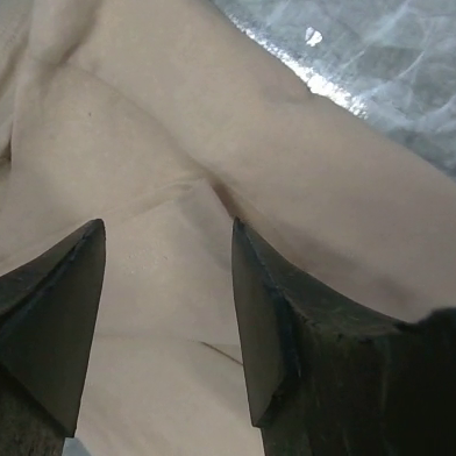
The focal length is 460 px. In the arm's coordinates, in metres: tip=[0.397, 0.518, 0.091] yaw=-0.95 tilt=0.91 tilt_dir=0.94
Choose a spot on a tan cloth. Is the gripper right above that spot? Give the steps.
Tan cloth: at (109, 98)
Where the gripper would land: (218, 213)
Error right in the image ~ -0.058 m
Error up in the image ~ 0.053 m
Image right, in the arm's axes = (cos(yaw), sin(yaw)) = (cos(-0.95), sin(-0.95)) = (0.582, -0.813)
Image up, in the arm's axes = (-sin(yaw), cos(yaw)) = (0.813, 0.582)
Move = error right * image right + error up * image up = -0.058 * (0.582, -0.813) + 0.053 * (0.813, 0.582) = (0.009, 0.078) m
Target = tip + move = (0.397, 0.518) + (0.009, 0.078) = (0.406, 0.596) m
Distance to move = sqrt(0.009**2 + 0.078**2) = 0.079 m
Lined up (within 0.02 m)? 0.079 >= 0.02, so no
